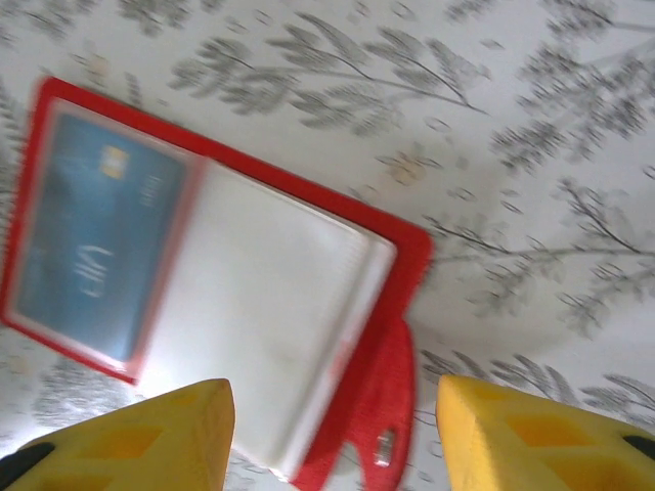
### Which would the camera see as farther away: the spot at pixel (410,125) or the spot at pixel (97,399)? Reply in plain English.
The more distant is the spot at pixel (97,399).

### which one is more distant the spot at pixel (565,314) or the spot at pixel (129,165)
Reply in plain English.
The spot at pixel (129,165) is deeper.

### Need depth of the spot at pixel (122,251) from the camera. Reply in plain English.
Around 152 mm.

### How far is the spot at pixel (129,165) from the spot at pixel (410,125)? Reply in plain English.
Somewhere around 102 mm.

